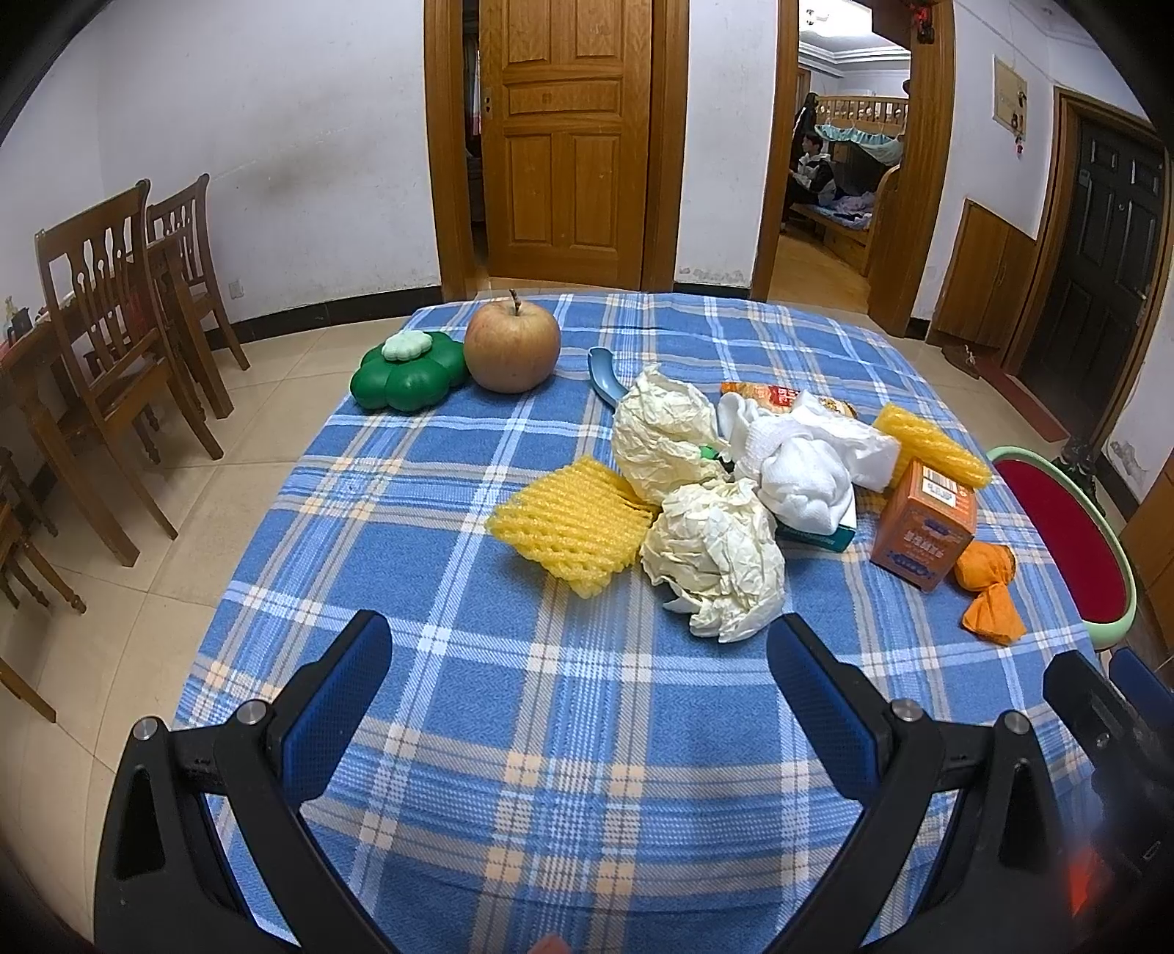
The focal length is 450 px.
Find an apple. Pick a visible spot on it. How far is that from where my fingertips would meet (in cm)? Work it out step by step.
Where the fingertips would meet: pixel (580, 603), depth ≈ 13.1 cm
Apple: pixel (511, 343), depth ≈ 27.9 cm
Forward = object depth - fingertip depth = 27.9 - 13.1 = 14.8 cm
Right of the fingertips ≈ -4.5 cm
Down from the fingertips ≈ -12.7 cm
Straight-line distance = sqrt(forward^2 + right^2 + down^2) = sqrt(14.8^2 + (-4.5)^2 + (-12.7)^2) = 20.0 cm
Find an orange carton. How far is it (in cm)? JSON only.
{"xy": [927, 525], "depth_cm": 17.3}
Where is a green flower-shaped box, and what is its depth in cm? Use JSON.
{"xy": [409, 385], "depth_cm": 28.8}
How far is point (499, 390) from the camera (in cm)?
30.1
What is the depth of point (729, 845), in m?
0.115
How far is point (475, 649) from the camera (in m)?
0.174
